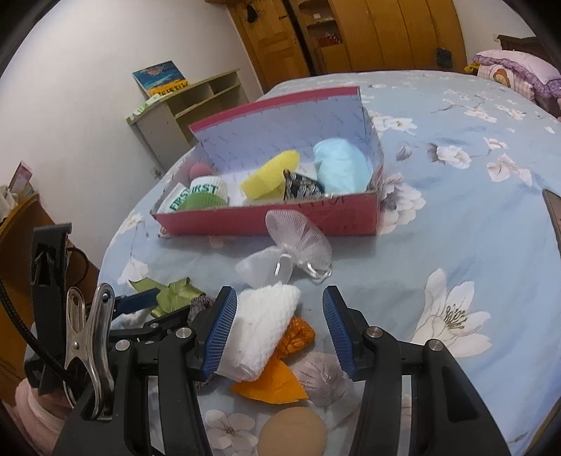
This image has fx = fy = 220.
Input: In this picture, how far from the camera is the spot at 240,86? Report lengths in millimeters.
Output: ~1737 millimeters
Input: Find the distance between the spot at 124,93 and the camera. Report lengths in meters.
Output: ~1.00 meters
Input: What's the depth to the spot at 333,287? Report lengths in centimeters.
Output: ~11 centimeters
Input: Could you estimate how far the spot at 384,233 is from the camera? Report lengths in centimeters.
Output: ~18 centimeters
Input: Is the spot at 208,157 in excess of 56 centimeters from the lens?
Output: No
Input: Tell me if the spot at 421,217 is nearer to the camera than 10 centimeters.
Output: No
